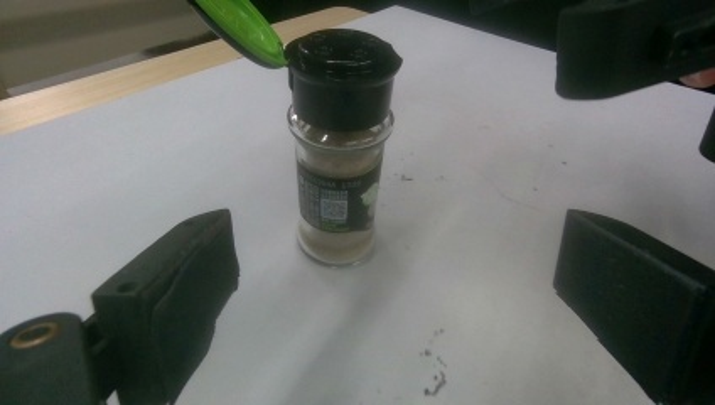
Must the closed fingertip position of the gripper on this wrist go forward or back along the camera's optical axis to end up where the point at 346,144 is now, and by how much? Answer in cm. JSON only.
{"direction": "forward", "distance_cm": 2.0}

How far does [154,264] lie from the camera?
6.6 centimetres

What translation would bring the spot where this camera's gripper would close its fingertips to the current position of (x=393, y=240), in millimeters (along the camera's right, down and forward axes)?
(10, 13, 89)

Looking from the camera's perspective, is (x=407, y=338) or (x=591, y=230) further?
(x=407, y=338)

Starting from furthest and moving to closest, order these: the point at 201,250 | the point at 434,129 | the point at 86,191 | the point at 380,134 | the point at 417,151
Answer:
1. the point at 434,129
2. the point at 417,151
3. the point at 86,191
4. the point at 380,134
5. the point at 201,250

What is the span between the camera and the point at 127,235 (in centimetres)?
19.1

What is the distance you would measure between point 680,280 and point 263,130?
25.2 cm

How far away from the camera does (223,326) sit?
0.160 metres

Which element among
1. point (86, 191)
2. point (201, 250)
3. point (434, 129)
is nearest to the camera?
point (201, 250)

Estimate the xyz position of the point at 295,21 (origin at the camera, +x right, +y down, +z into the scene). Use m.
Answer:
(-0.084, -0.246, 0.493)

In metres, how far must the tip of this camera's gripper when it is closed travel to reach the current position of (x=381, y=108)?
0.045

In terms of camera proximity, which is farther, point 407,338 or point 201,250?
point 407,338

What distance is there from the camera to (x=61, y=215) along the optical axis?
7.78 inches

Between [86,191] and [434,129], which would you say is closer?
[86,191]

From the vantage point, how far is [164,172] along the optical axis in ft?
0.751

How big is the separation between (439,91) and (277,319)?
0.847ft

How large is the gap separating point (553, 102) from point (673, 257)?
319mm

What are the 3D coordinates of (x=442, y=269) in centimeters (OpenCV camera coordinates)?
(4.4, 3.5, 19.1)

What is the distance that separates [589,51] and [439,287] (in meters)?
0.127

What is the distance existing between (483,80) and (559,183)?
0.512 feet

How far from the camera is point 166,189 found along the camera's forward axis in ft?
0.716

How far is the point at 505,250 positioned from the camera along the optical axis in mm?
203

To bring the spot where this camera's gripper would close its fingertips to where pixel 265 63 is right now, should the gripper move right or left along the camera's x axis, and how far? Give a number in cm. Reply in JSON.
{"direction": "left", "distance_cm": 3.8}

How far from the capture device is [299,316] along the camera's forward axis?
0.166m

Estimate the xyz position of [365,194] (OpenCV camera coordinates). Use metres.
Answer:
(0.003, -0.003, 0.157)

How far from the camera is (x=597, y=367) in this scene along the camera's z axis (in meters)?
0.158
